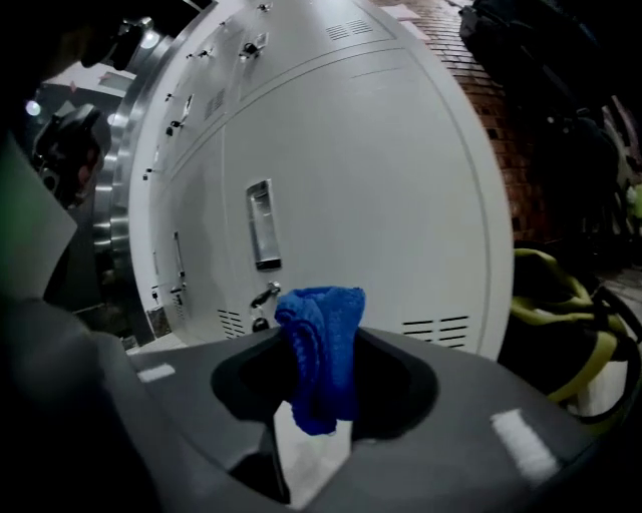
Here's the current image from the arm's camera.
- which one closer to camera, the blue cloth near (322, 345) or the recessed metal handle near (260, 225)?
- the blue cloth
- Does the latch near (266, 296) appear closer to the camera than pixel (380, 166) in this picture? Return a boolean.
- false
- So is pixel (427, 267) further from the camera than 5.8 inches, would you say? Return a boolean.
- false
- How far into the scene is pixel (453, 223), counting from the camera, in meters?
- 0.101 meters
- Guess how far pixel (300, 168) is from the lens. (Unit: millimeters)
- 145 millimeters
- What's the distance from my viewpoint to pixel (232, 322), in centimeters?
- 22.3 centimeters
